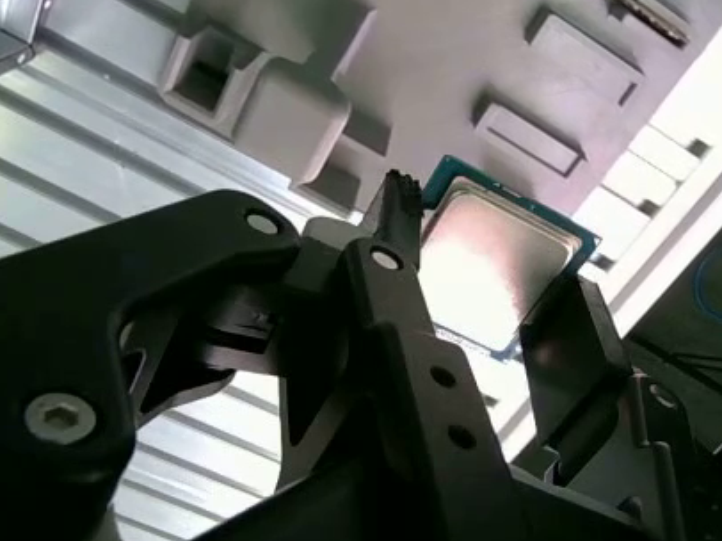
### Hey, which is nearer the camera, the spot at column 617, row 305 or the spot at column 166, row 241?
the spot at column 166, row 241

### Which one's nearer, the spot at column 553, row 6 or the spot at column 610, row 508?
the spot at column 610, row 508

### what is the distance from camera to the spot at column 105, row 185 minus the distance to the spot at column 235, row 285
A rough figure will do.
roughly 295 mm

